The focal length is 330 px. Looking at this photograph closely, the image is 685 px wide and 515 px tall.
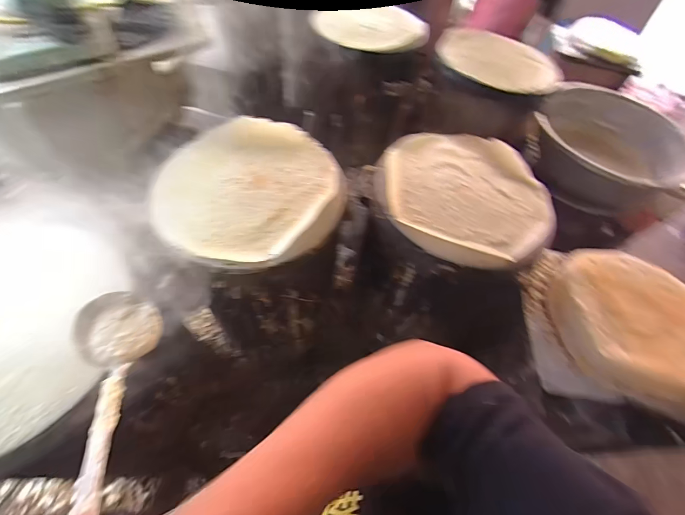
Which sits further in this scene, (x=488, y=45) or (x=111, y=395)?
(x=488, y=45)

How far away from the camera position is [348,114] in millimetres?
1233

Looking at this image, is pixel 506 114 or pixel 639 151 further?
pixel 639 151

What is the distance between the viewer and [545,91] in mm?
1009

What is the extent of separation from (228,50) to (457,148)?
2.572 feet

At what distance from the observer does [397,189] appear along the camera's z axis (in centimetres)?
68.4

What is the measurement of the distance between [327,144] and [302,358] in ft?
2.66

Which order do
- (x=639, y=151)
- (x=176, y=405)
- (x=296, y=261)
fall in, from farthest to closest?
1. (x=639, y=151)
2. (x=176, y=405)
3. (x=296, y=261)

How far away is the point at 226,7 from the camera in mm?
949

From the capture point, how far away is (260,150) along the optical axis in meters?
0.72

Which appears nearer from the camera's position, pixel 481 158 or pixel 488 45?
pixel 481 158

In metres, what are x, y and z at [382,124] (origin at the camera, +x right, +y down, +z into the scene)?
(0.150, -0.505, 1.255)

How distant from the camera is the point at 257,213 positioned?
0.64 metres

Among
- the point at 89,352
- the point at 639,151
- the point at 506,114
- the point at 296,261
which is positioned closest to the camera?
the point at 89,352

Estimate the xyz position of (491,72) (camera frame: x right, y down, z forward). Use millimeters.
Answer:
(471, -582, 1044)

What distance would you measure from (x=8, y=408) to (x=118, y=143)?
65.5 centimetres

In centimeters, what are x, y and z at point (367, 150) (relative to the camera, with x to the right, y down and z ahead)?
(10.1, -42.7, 132.6)

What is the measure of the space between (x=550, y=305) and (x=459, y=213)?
0.38 m

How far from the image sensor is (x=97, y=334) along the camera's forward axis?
0.42m

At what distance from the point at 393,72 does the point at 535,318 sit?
2.926ft

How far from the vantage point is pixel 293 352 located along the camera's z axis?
103.4 cm

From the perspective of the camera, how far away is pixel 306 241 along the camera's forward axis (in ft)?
2.01

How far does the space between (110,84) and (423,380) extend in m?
0.93
